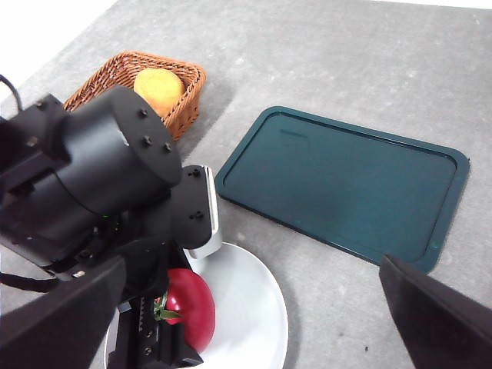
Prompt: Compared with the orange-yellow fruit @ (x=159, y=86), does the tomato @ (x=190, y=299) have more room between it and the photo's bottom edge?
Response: no

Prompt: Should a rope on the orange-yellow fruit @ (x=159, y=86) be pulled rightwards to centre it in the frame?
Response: yes

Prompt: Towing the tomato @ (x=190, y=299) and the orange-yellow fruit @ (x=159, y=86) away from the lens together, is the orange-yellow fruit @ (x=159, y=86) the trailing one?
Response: no

